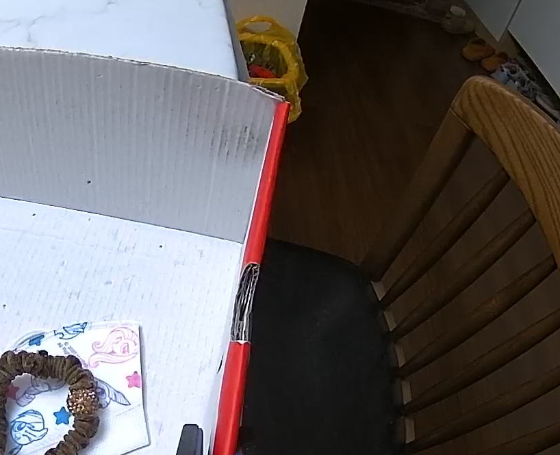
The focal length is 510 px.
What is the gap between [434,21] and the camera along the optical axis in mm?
2387

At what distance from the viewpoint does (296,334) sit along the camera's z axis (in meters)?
0.622

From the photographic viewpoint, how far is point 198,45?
42.4 centimetres

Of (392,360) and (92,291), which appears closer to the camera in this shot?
(92,291)

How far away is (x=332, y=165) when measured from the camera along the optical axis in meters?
1.479

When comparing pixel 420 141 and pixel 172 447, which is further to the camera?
pixel 420 141

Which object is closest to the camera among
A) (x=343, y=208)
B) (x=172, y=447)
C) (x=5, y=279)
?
(x=172, y=447)

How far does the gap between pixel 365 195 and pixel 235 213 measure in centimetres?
119.1

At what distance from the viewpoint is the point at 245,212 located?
27.4cm

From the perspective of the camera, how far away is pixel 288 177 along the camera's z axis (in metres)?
1.410

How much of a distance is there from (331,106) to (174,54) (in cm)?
131.3

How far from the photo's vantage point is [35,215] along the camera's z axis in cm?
27.5

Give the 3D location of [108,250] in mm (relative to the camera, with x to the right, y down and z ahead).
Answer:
(-94, 11, 271)

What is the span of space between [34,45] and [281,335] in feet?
1.398

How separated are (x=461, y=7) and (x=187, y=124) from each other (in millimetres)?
2608

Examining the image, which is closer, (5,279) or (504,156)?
(5,279)

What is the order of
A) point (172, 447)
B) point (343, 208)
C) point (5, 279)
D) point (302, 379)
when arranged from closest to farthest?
point (172, 447) → point (5, 279) → point (302, 379) → point (343, 208)

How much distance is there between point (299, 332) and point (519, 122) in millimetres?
359

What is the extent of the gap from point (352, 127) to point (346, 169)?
0.691 ft

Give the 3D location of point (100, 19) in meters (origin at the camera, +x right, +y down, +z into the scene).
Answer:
(-0.158, -0.198, 0.427)

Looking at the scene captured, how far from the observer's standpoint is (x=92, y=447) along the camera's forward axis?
203 mm

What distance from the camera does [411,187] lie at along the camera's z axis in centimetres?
60.2

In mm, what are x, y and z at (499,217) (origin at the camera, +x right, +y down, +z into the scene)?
(665, -48, 1459)
